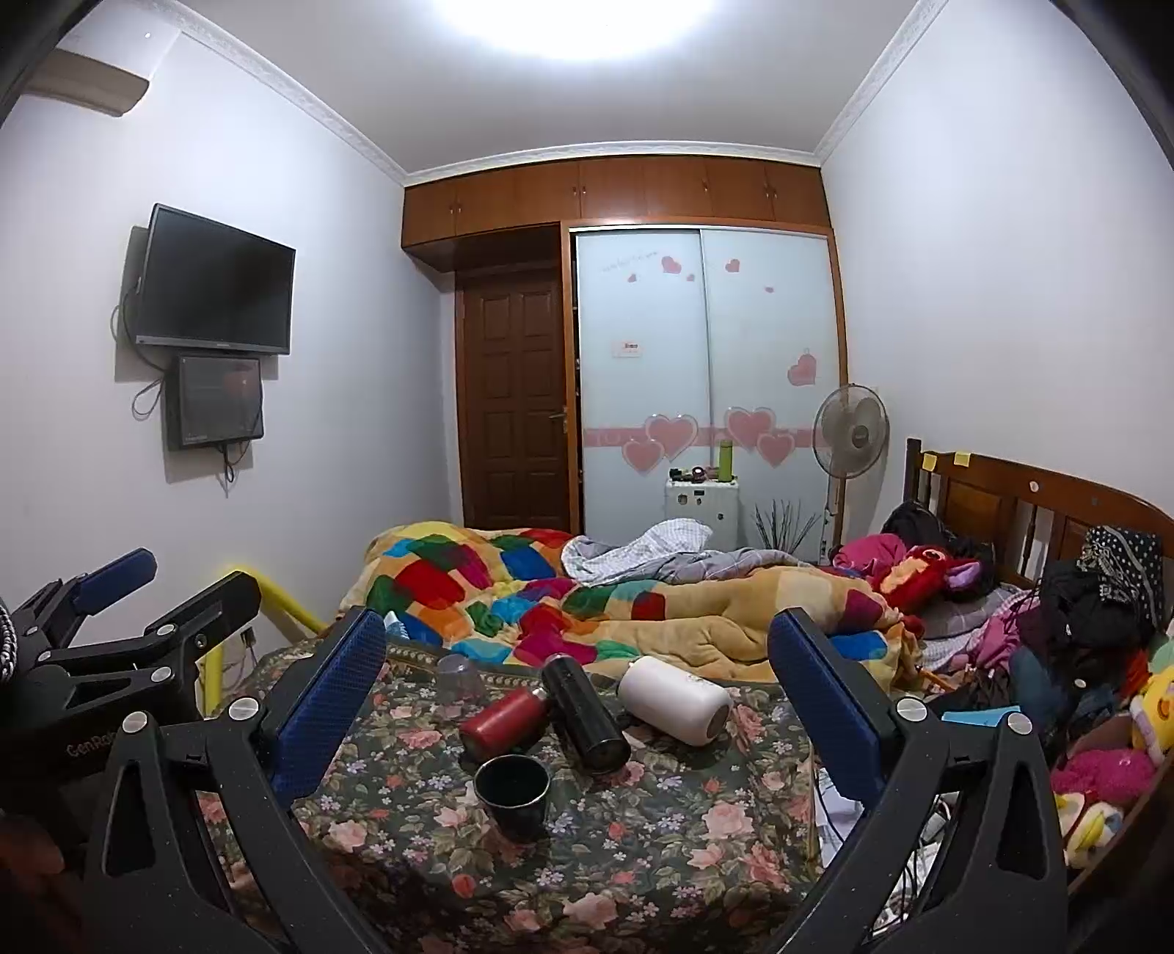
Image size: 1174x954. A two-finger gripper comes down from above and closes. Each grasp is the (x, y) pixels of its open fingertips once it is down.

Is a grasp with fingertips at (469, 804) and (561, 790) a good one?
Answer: Yes

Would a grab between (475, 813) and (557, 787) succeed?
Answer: Yes

